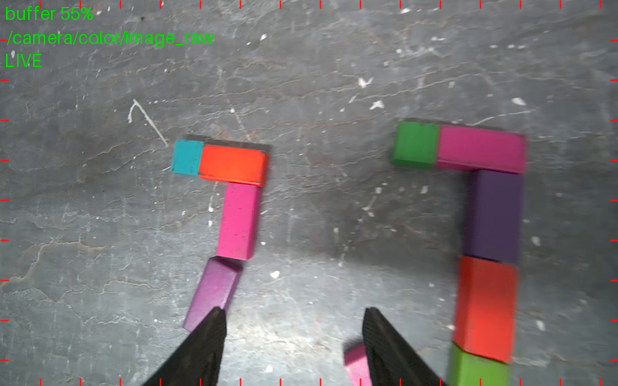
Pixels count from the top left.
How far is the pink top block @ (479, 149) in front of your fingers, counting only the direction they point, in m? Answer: Around 0.098 m to go.
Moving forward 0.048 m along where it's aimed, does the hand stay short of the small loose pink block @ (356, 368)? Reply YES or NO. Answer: NO
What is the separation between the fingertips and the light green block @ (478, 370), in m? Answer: 0.149 m in a straight line.
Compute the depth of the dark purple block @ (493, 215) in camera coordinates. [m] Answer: The dark purple block @ (493, 215) sits about 0.157 m away.
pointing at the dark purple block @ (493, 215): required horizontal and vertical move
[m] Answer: That's 0.141 m to the right and 0.004 m up.
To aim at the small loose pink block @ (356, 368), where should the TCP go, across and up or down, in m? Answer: You'd go 0.043 m to the right and 0.092 m down.
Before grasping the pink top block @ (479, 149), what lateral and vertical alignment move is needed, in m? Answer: 0.136 m to the right and 0.043 m up, then it's aligned.
